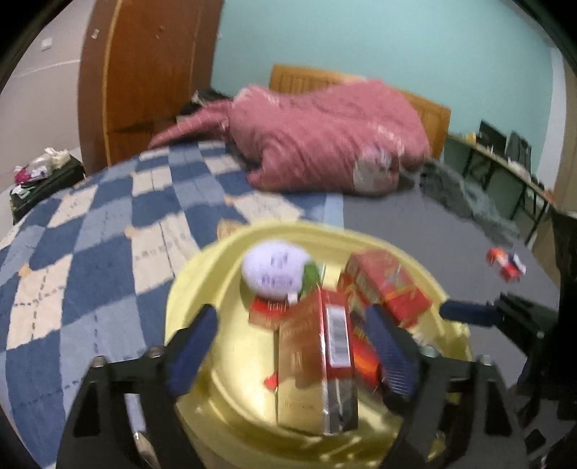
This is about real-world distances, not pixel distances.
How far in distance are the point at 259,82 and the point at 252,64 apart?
0.575 ft

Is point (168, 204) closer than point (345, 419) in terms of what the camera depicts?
No

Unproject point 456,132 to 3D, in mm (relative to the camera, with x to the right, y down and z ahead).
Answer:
(1270, -917, 1232)

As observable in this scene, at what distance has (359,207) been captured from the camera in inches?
14.99

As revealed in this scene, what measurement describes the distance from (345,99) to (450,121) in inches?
54.59

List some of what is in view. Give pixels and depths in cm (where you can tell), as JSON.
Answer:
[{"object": "pink quilt", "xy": [324, 137], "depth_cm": 37.4}, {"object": "desk", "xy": [505, 162]}, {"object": "wooden wardrobe", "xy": [144, 79]}, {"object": "yellow basin", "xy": [188, 288], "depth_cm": 15.4}, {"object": "red barcode box", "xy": [324, 360], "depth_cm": 10.9}, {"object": "purple plush", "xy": [273, 271], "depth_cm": 16.5}]

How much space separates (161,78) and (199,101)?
1.090 feet

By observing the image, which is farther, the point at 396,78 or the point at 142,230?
the point at 396,78

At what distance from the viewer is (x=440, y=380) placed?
0.052 meters

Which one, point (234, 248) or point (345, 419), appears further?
point (234, 248)

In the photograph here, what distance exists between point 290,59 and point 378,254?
1.710 metres

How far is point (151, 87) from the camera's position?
2.838 ft

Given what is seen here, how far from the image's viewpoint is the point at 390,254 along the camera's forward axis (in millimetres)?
219

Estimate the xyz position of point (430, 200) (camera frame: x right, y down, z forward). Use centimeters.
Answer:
(34.7, -12.6, 48.3)

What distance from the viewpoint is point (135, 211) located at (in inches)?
11.58

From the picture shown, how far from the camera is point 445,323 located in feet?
0.589

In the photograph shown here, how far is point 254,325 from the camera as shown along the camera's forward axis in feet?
0.575

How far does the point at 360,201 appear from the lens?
403 millimetres
